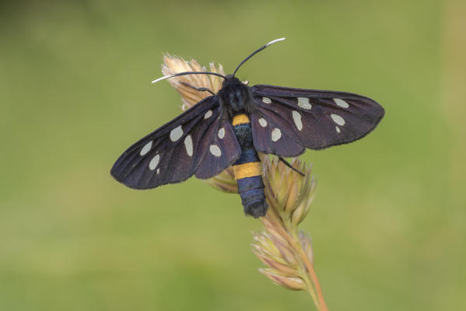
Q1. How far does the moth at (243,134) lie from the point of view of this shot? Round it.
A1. approximately 9 cm

